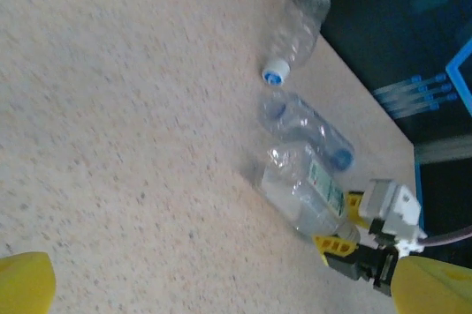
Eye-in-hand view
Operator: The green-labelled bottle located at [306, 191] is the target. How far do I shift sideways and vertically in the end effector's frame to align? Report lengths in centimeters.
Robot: right: 9 / down: 14
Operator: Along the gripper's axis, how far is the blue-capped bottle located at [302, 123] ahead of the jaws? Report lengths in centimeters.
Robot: 34
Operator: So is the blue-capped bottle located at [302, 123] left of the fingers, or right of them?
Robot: right
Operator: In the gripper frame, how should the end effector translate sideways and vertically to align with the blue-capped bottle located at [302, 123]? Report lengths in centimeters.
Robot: right: 10 / down: 10
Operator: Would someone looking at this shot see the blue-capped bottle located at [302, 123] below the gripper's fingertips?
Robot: no
